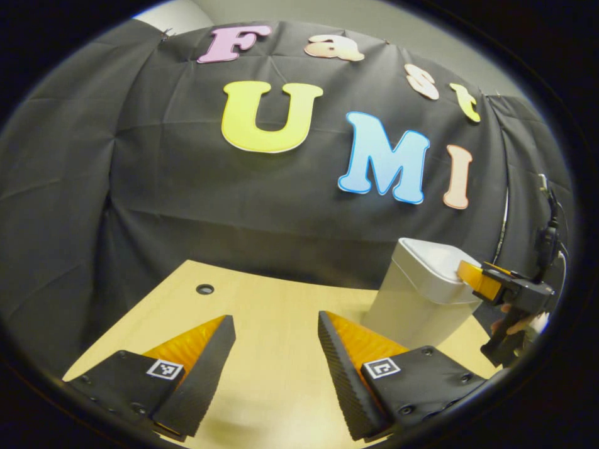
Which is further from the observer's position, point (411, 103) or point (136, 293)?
point (136, 293)

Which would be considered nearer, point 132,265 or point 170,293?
point 170,293

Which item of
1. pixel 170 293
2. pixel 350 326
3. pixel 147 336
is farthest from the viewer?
pixel 170 293

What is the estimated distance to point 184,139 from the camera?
541 mm

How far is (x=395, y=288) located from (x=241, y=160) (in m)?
0.578

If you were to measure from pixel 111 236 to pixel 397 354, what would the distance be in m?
1.020

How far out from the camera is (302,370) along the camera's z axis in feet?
1.046

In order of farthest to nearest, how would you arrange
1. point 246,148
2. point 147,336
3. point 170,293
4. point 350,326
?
point 246,148 → point 170,293 → point 147,336 → point 350,326

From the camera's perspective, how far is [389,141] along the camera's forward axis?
582 millimetres

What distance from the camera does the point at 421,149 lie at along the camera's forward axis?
1.910ft

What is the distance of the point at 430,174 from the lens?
0.618 metres

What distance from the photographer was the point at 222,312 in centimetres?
44.3

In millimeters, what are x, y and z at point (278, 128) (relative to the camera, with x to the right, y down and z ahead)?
(-57, -341, 562)

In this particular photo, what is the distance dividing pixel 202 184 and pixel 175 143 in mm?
207

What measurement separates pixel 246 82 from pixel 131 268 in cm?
98.4

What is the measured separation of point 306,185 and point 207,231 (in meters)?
0.370

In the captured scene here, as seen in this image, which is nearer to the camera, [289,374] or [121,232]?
[289,374]

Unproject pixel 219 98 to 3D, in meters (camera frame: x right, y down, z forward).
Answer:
(-0.249, -0.490, 0.514)

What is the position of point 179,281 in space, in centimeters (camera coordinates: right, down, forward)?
(-36.4, 20.0, 51.2)

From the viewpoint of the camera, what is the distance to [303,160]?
0.593m

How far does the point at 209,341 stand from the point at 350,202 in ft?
2.000

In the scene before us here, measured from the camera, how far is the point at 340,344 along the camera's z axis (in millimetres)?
89

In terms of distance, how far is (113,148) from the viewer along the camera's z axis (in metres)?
0.504
